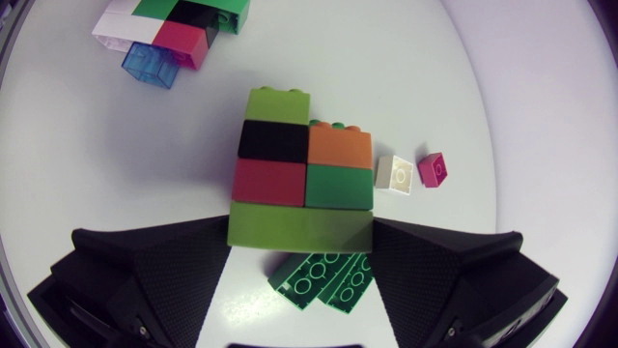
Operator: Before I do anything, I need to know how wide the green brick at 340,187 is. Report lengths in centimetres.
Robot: 2
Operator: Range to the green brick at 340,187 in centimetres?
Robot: 10
